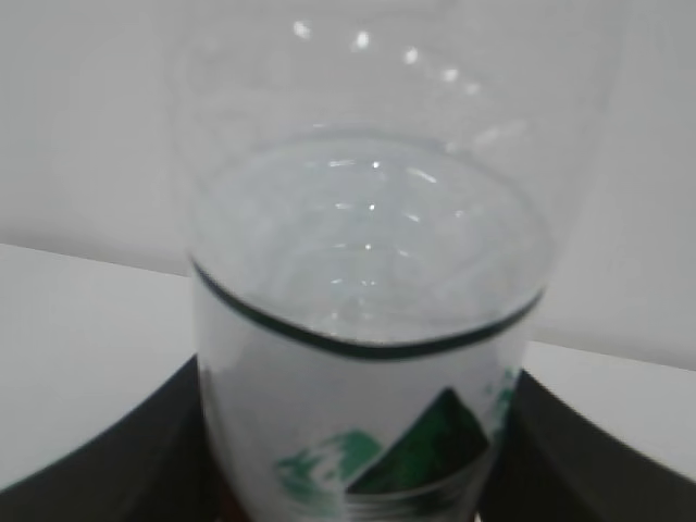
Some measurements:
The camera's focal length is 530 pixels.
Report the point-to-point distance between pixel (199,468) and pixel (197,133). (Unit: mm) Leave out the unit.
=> 269
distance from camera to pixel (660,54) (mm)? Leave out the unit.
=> 257
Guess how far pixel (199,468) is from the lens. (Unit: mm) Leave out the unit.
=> 84
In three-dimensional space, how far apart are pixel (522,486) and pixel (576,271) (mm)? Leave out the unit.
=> 268
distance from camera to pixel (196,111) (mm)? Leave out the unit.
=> 317
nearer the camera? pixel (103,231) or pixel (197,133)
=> pixel (197,133)
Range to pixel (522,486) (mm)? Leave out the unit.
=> 77
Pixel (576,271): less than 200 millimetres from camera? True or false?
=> false
